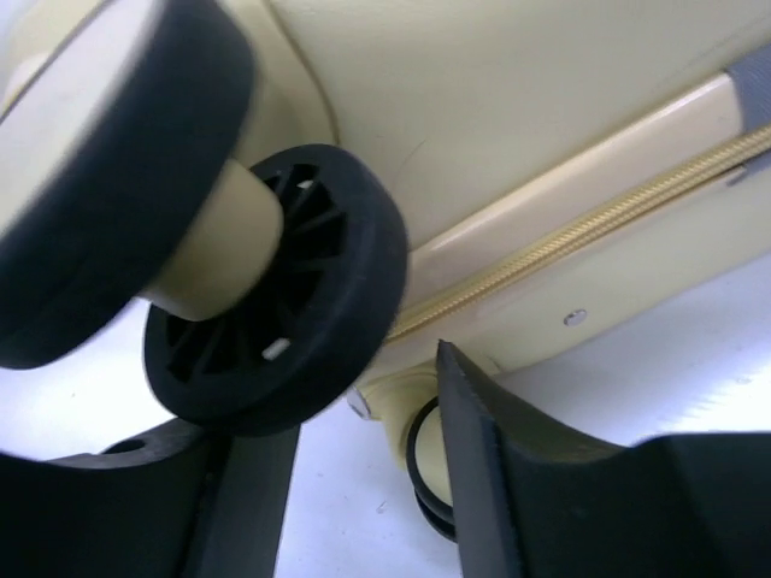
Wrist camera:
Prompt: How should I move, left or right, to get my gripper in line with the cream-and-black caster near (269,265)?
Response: Left.

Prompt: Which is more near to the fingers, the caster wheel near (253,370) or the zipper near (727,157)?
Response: The caster wheel.

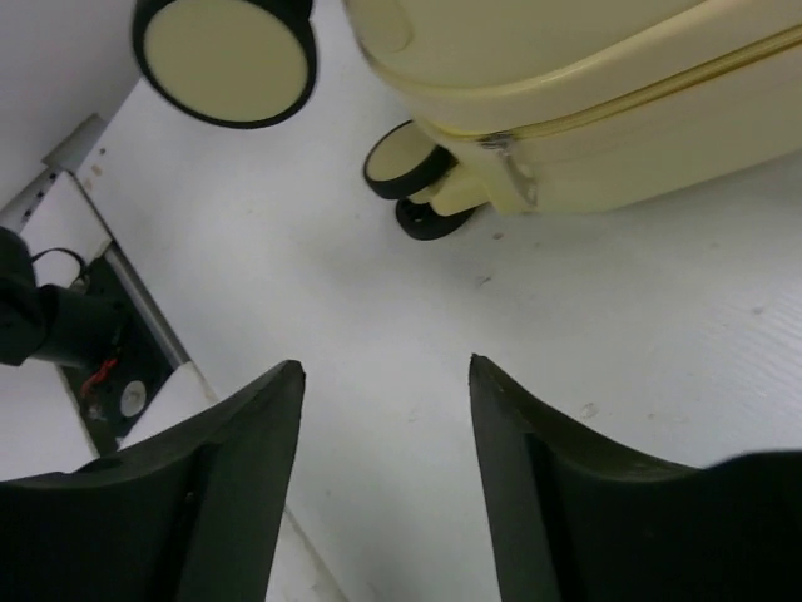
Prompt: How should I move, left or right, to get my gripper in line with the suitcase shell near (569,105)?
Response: Right.

